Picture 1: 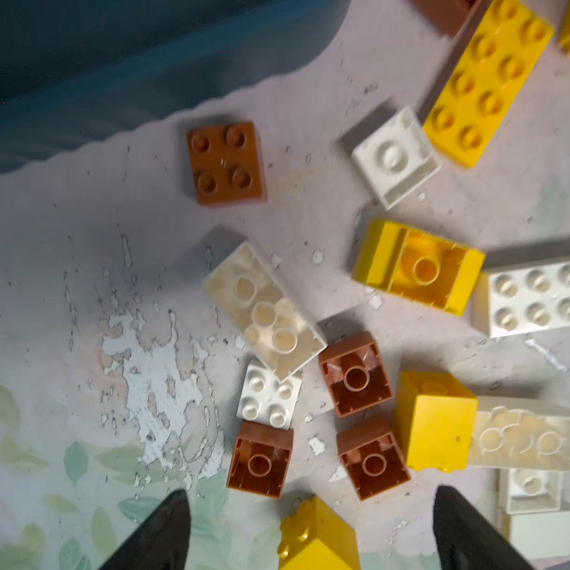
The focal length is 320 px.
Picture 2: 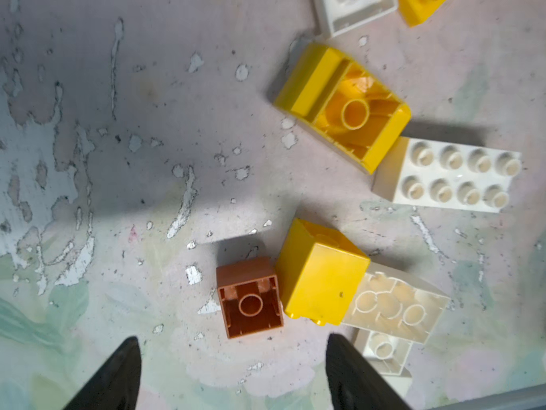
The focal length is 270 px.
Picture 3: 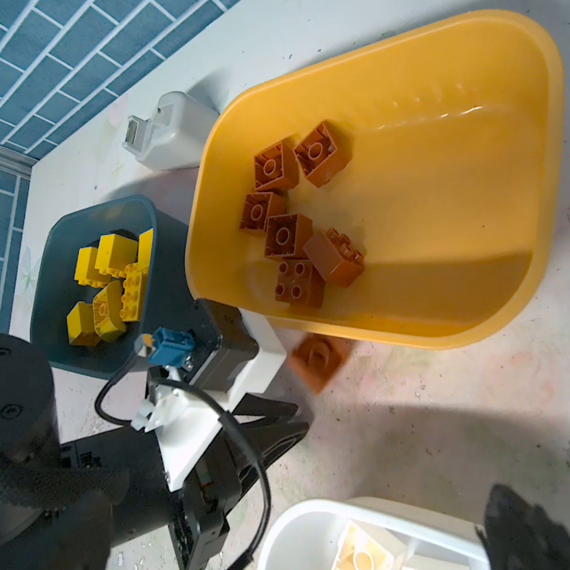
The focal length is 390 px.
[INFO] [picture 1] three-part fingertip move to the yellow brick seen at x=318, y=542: 0.5 cm to the right / 10.1 cm down / 4.6 cm forward.
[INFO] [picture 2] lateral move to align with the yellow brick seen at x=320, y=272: 4.4 cm to the right.
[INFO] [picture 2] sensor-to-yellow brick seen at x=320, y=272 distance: 13.3 cm.
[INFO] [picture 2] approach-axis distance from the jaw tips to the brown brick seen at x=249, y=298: 4.8 cm.
